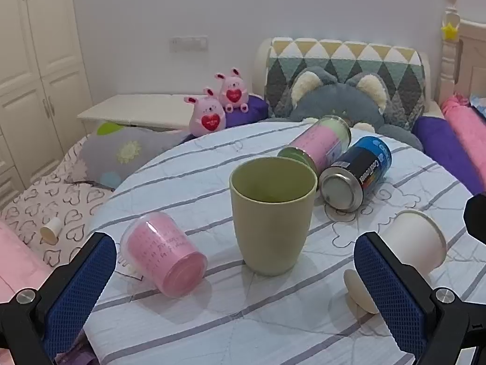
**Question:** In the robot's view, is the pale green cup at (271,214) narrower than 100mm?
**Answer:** yes

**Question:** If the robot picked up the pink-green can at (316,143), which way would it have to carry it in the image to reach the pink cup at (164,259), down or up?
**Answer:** down

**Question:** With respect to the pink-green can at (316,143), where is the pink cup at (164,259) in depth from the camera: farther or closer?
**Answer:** closer

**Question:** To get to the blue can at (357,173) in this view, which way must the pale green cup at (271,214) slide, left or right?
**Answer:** right

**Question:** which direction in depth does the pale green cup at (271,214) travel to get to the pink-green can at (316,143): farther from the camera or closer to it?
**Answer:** farther

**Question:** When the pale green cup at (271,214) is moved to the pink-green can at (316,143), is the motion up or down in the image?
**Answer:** up

